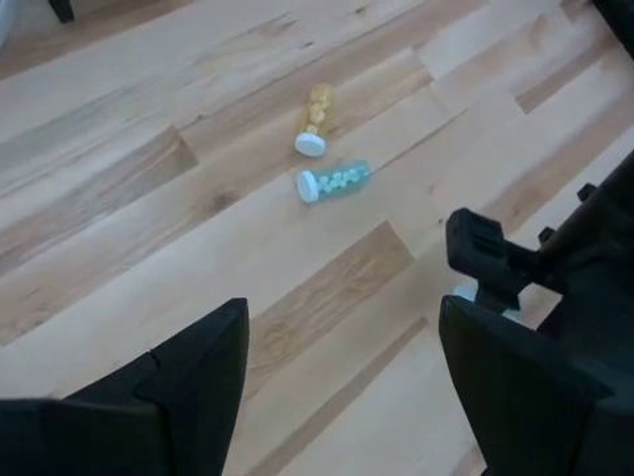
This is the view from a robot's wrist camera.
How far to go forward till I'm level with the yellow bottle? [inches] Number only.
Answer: 11.2
